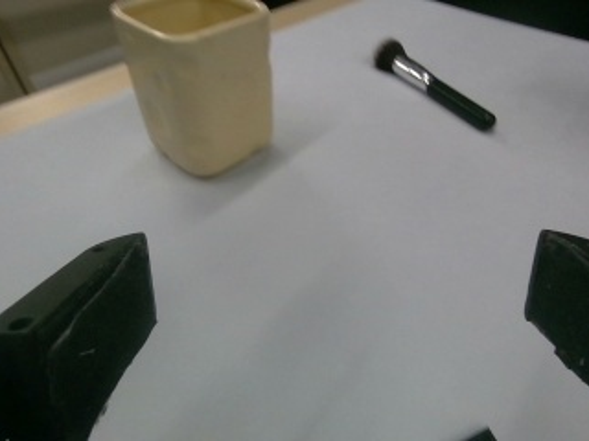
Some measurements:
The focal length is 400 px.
the cup at pixel 196,81 to the brush at pixel 435,83 straight line: 0.249 metres
the brush at pixel 435,83 depth (from camera): 0.387 metres
the cup at pixel 196,81 depth estimate: 0.245 metres
pixel 212,192 depth (from camera): 0.297 metres
